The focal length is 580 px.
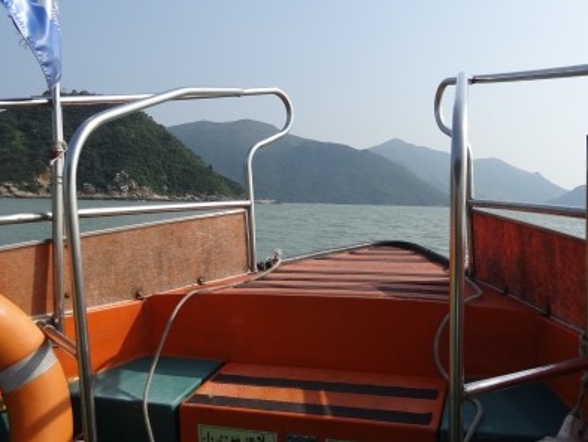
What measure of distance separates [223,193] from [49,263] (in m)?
22.1

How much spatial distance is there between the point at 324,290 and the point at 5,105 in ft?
4.44

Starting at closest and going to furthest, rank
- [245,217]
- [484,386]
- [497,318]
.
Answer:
[484,386] → [497,318] → [245,217]

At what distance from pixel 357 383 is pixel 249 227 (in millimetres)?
1138

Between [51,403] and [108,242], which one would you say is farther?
[108,242]

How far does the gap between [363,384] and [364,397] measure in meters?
0.12

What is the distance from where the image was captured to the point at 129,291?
94.7 inches

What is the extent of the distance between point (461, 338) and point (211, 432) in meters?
0.93

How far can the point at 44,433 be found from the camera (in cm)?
171

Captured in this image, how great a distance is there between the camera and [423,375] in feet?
6.72

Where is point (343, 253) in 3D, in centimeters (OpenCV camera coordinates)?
(34, 22, 391)

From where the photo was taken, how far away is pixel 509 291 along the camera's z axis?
230cm

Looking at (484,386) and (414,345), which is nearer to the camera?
(484,386)

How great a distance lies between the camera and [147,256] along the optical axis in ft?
8.11

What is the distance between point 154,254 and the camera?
2.50m

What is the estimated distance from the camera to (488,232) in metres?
2.51

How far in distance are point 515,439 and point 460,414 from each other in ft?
1.44

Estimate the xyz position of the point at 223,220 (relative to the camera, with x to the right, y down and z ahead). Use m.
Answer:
(-0.33, -0.01, 2.80)

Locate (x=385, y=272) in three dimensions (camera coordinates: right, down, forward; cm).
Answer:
(47, 26, 292)

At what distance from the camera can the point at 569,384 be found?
1758 millimetres

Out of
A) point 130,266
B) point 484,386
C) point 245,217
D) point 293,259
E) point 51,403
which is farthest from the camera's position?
point 293,259

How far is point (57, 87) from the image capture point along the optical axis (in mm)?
2220

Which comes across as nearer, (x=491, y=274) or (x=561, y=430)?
(x=561, y=430)
